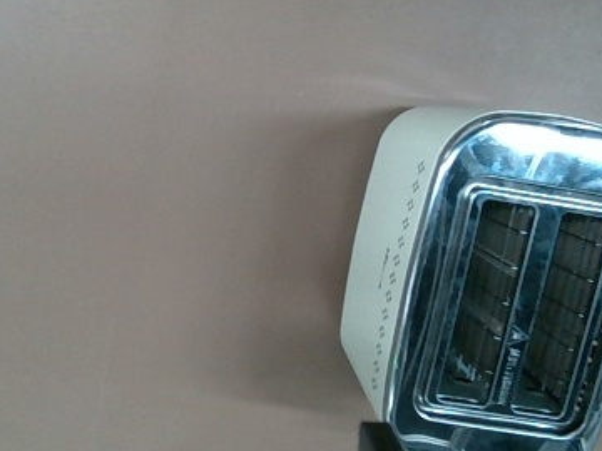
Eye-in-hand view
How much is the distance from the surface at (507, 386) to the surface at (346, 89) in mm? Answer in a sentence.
It's about 275 millimeters.
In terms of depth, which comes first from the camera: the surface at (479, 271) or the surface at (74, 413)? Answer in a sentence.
It looks like the surface at (479, 271) is nearer.
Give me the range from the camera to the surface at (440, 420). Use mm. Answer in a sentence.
It's about 452 millimeters away.
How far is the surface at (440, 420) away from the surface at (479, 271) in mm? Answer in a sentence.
It comes to 105 millimeters.
